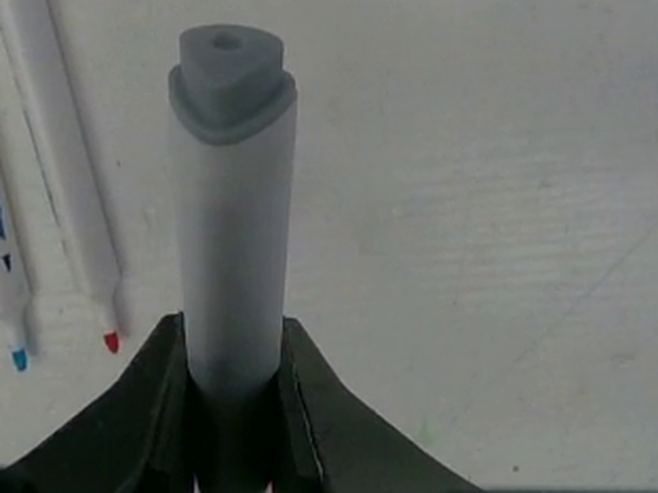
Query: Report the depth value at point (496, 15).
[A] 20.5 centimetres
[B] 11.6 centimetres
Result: [A] 20.5 centimetres
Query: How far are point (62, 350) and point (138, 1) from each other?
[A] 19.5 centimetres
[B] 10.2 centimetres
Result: [B] 10.2 centimetres
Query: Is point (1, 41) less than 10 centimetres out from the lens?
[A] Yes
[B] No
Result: [B] No
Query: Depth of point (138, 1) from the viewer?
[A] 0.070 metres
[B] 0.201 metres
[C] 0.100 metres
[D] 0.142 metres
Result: [B] 0.201 metres
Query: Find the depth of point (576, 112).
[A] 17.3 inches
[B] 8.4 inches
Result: [B] 8.4 inches
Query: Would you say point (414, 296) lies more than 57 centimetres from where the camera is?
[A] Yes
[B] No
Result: [B] No
